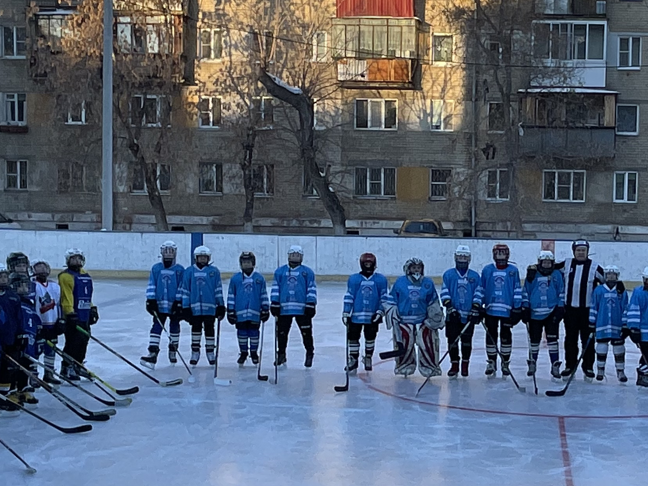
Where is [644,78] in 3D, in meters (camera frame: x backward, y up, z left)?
(-33.72, 5.57, -10.73)

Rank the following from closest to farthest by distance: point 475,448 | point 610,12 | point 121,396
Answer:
point 475,448 < point 121,396 < point 610,12

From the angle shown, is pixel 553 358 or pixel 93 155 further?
pixel 93 155

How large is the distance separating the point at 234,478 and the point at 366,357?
4.40 meters

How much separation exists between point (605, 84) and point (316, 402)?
85.9ft

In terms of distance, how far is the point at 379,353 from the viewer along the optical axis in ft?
44.1

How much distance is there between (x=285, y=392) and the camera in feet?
35.2

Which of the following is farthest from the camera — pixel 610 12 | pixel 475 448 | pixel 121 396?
pixel 610 12

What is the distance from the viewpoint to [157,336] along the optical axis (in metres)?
12.2

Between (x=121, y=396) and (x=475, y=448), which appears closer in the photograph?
(x=475, y=448)

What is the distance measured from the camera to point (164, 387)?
1105 centimetres

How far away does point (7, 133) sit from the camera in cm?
3808

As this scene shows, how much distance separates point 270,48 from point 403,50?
4241 mm

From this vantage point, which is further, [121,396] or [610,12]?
[610,12]

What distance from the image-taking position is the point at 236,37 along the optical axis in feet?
115

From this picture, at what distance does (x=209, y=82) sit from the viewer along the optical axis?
3561cm

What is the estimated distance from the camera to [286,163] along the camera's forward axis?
35.1 meters

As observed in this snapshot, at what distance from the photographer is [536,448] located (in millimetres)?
8115

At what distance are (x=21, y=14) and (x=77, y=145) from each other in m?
6.71

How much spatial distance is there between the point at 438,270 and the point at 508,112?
1196 cm

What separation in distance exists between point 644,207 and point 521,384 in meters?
24.1

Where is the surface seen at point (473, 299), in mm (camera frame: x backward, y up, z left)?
(-11159, -615, -1627)

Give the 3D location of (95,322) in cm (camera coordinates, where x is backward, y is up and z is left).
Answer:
(-1295, -96, 267)
